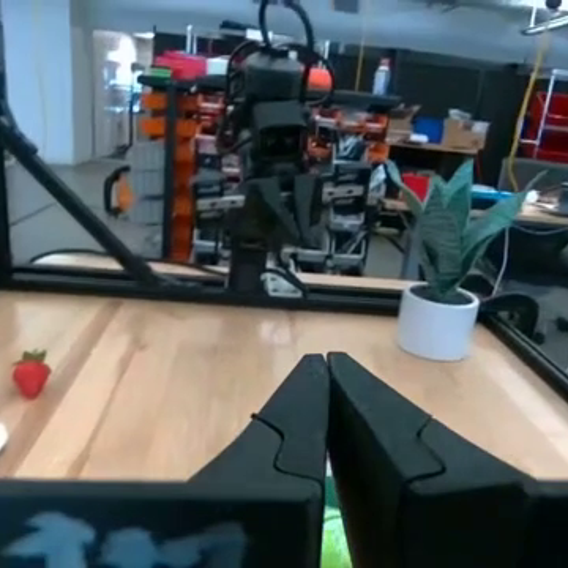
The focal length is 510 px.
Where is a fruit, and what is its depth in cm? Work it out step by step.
Pixel: (30, 371)
Opposite edges: (31, 351), (31, 398)
Size in the image = 398 - 351 = 47 px
Actual size ≈ 4.5 cm
Distance = focal length × actual size / size in the image = 510 × 4.5 / 47 = 48.8 cm
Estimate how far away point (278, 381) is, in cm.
56.0
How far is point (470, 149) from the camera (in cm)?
387.1
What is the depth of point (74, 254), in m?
0.863
